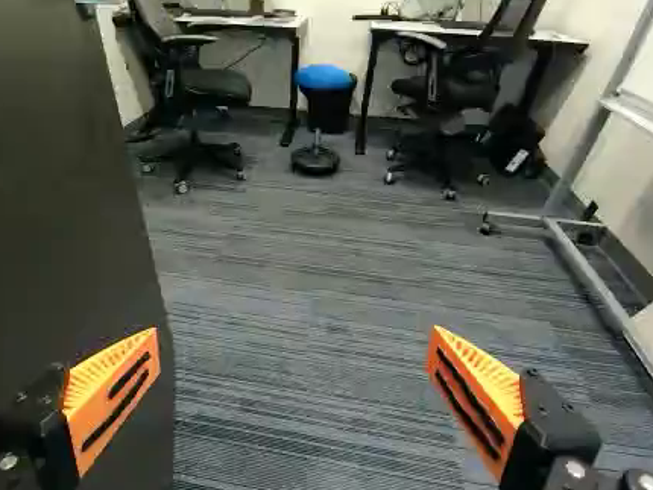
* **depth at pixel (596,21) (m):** 2.28
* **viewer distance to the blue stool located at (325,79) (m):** 2.00
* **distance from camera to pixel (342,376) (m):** 1.19
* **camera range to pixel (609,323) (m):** 1.53
